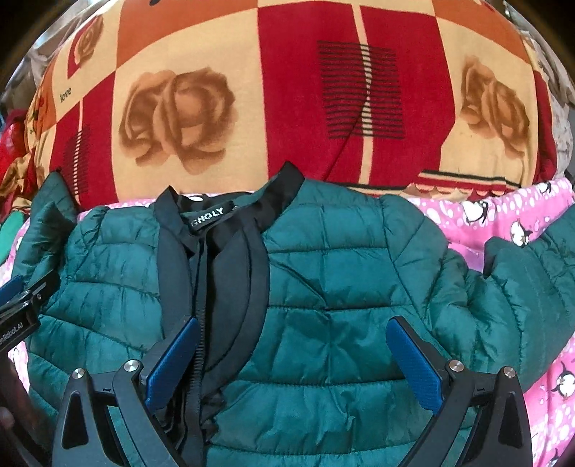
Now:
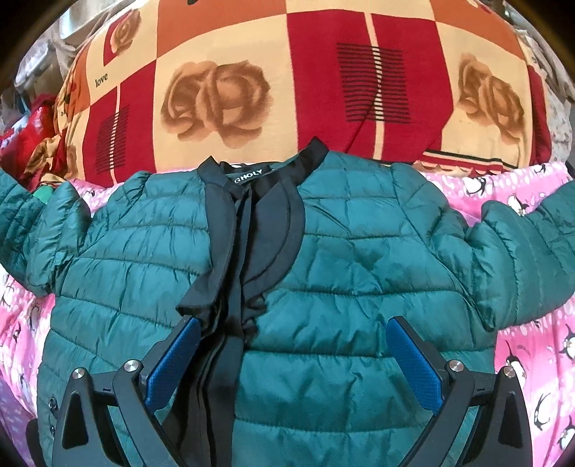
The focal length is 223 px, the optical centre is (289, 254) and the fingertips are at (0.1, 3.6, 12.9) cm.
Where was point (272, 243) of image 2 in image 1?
[231, 320]
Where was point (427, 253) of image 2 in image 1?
[422, 329]
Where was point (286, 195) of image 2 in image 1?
[248, 250]
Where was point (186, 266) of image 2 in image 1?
[138, 344]
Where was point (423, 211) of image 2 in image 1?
[420, 268]
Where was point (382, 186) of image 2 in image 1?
[369, 230]
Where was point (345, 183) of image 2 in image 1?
[322, 228]
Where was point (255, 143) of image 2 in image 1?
[218, 168]
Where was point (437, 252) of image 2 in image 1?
[434, 329]
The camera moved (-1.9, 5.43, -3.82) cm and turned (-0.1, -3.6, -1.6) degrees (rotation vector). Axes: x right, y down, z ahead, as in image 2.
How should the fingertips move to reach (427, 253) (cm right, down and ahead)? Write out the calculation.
Same point in image 1: (422, 329)
Lens distortion: too large to triangulate
Depth: about 15.8 cm
Right of the camera: about 11.3 cm
Down from the camera: about -0.1 cm
From the fingertips = (right, down, depth) - fingertips = (11.3, -0.1, 15.8) - (0.1, 3.6, 12.9) = (11.2, -3.7, 2.9) cm
Between the fingers? no
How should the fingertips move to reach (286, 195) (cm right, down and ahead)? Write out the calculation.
Same point in image 1: (248, 250)
Lens distortion: small
Corrected for the turn = (248, 250) rotated by (0.1, 3.6, 1.6) degrees = (262, 249)
Parallax in y = 249 - 195 = 54 px
Pixels from centre = 249 - 254 = -5 px
Depth = (focal length * move down - pixels from centre * move ahead) / parallax = (223 * 5.43 - (-5) * (-3.82)) / 54 = (1210.89 - 19.1) / 54 = 1191.79 / 54 = 22.1 cm
Right of the camera: about -0.3 cm
Down from the camera: about -6.0 cm
From the fingertips = (right, down, depth) - fingertips = (-0.3, -6.0, 22.1) - (0.1, 3.6, 12.9) = (-0.4, -9.6, 9.2) cm
Between the fingers? no
